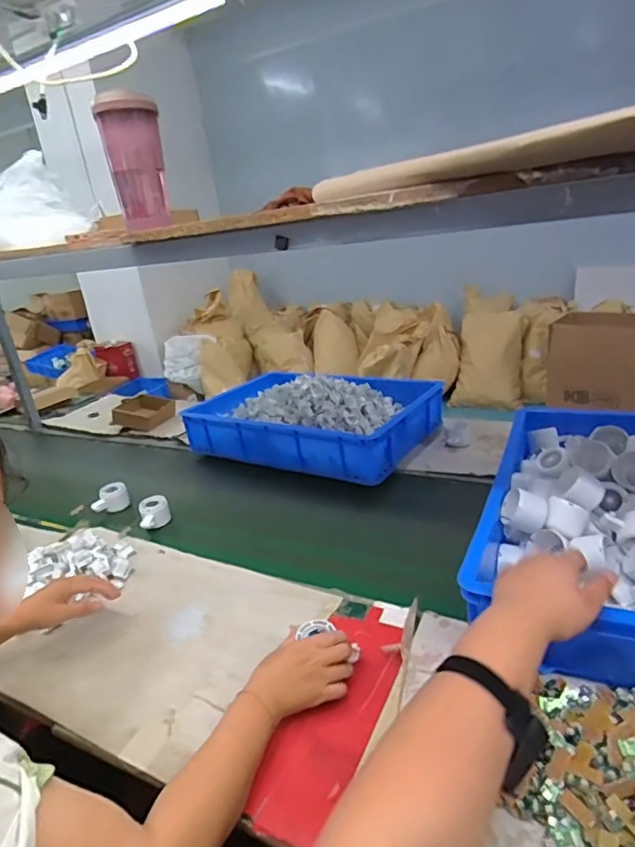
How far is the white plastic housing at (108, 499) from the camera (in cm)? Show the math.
Opposite edges: (90, 504), (130, 504)
Actual size: about 9.4 cm
Apparent size = 130 - 90 = 40 px
Focal length: about 520 px
Depth = focal length * actual size / apparent size = 520 * 9.4 / 40 = 122.2 cm
